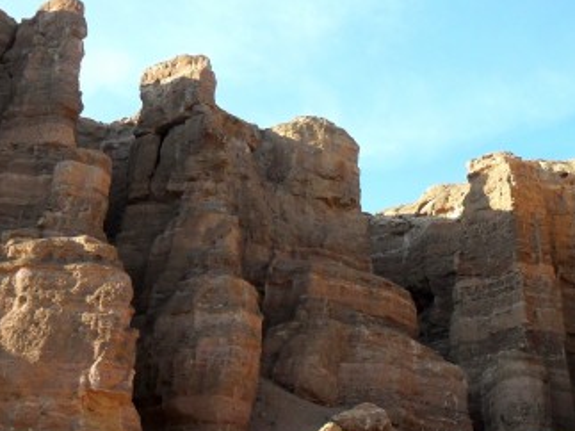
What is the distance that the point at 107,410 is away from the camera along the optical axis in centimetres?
2067

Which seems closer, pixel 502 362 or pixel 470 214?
pixel 502 362

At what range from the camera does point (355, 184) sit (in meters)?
35.7

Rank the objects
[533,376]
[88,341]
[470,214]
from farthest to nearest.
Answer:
[470,214] → [533,376] → [88,341]

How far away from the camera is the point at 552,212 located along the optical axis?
35.8 meters

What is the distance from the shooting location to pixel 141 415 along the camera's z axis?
2548cm

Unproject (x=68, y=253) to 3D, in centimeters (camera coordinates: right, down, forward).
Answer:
(-556, 100, 2284)

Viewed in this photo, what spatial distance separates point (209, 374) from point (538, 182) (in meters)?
18.1

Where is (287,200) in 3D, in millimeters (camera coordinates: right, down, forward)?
(22, -565, 33835)

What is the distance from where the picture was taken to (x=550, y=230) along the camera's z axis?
35101mm

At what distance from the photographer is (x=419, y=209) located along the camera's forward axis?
43328 millimetres

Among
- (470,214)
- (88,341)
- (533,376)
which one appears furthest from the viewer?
(470,214)

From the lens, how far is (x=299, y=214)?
33.8 meters

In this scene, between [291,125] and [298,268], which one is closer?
[298,268]

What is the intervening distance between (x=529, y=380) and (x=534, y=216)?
7761mm

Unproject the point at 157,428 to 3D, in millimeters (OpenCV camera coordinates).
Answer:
(-3712, 6095, 25059)

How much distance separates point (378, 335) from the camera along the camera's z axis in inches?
1146

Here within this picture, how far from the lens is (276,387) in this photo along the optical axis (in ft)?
89.2

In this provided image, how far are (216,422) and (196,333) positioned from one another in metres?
2.88

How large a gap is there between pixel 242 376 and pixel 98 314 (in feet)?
16.9

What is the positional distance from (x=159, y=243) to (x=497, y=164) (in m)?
15.2

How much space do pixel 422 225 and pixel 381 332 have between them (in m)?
11.7
